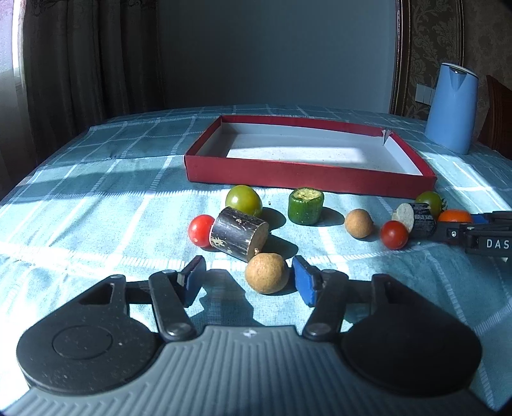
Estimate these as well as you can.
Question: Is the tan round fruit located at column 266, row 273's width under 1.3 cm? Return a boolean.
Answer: False

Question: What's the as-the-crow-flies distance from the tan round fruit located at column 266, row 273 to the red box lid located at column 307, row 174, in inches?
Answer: 5.5 in

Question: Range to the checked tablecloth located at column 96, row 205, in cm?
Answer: 23.7 cm

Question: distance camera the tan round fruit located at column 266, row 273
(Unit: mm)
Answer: 140 mm

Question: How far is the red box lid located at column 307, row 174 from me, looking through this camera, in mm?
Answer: 249 mm

